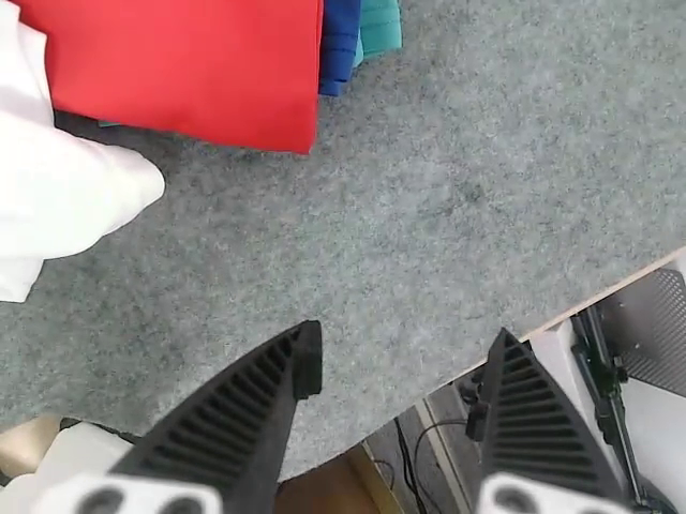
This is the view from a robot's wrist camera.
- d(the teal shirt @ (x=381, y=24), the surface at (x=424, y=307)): 0.161 m
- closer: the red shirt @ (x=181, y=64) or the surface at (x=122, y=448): the red shirt @ (x=181, y=64)
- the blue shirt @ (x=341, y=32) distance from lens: 0.205 m
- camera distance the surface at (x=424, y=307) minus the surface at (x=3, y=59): 0.119 m
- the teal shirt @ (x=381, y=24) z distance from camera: 0.235 m
